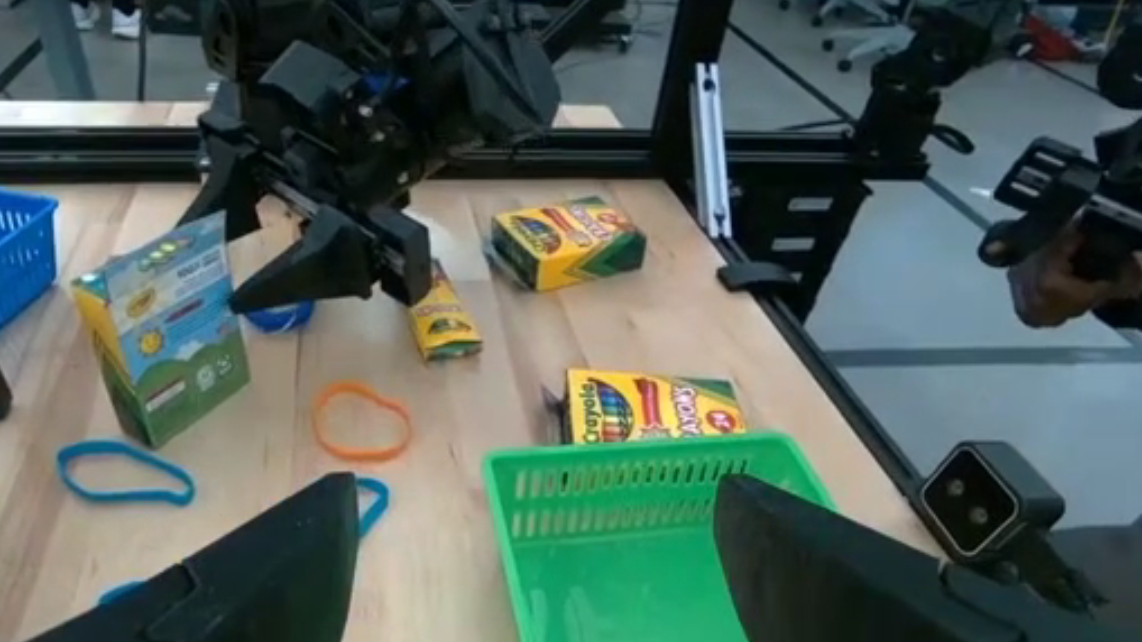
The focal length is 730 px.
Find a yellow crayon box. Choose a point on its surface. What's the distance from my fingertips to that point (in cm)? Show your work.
Where the fingertips would meet: pixel (544, 512), depth ~ 11.0 cm
Yellow crayon box: pixel (568, 243), depth ~ 53.8 cm
Ahead = object depth - fingertip depth = 53.8 - 11.0 = 42.8 cm
Right of the fingertips ~ 5.8 cm
Down from the fingertips ~ -12.4 cm
Total distance = sqrt(ahead**2 + right**2 + down**2) = sqrt(42.8**2 + 5.8**2 + (-12.4)**2) = 44.9 cm
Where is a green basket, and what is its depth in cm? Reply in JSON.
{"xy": [629, 625], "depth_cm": 32.9}
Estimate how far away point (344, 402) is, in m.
0.430
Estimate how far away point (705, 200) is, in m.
0.625
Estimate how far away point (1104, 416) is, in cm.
178.0
